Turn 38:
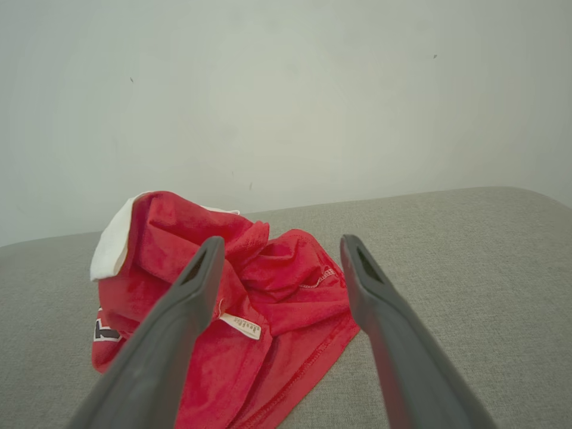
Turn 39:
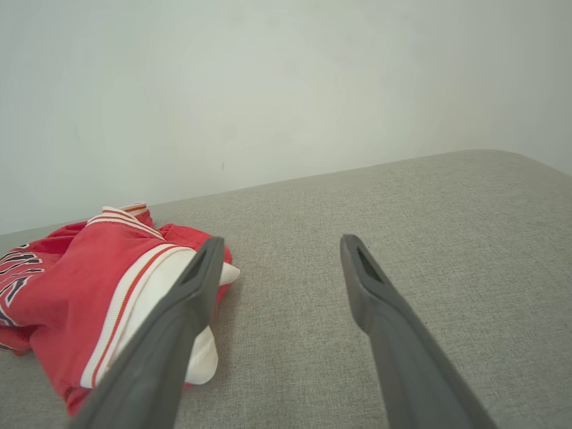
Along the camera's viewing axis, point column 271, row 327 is 21.2 cm out.
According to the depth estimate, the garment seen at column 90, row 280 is 19.3 cm from the camera.
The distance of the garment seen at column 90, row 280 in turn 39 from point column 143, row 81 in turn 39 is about 47.8 cm.
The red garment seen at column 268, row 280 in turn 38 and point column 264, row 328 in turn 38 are 5.0 cm apart.
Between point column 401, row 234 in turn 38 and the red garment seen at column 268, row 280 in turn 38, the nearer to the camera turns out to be the red garment seen at column 268, row 280 in turn 38.
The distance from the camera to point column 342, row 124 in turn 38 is 58.0 cm.
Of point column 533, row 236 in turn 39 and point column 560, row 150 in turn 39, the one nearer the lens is point column 533, row 236 in turn 39.
